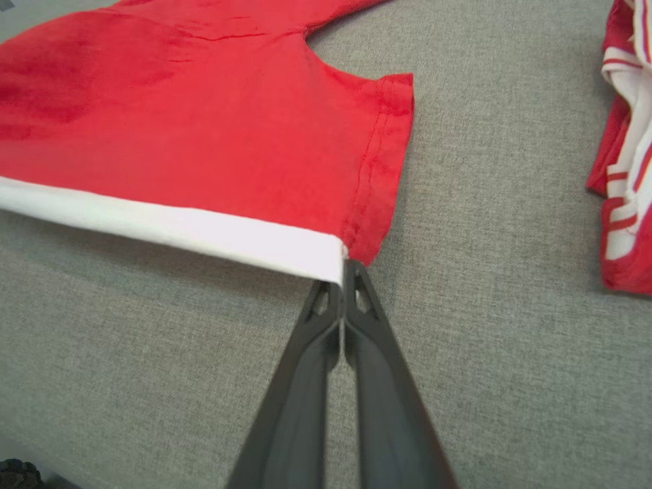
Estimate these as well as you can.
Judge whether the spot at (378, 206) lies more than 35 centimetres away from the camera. Nope
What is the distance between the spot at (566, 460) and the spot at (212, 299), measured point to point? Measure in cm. Just about 16.4 centimetres.
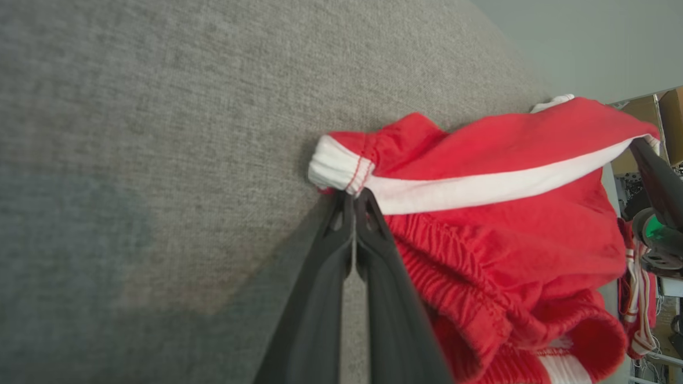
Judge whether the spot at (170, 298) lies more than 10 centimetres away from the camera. Nope
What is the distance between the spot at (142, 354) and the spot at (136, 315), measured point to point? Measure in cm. Just about 0.9 centimetres.
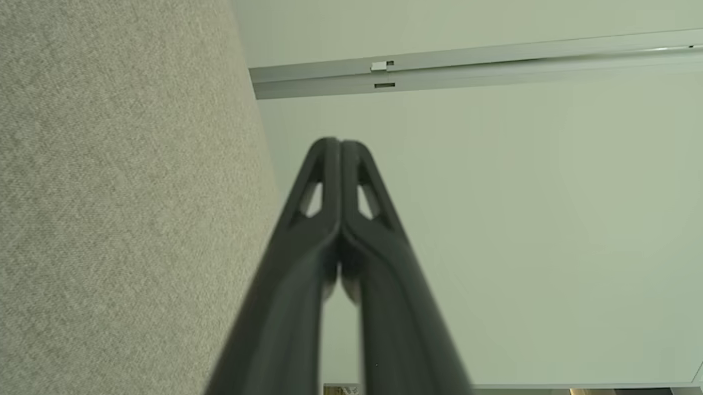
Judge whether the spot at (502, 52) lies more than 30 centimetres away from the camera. Yep
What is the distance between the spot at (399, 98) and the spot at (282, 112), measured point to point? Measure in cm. Just about 19.7 centimetres.
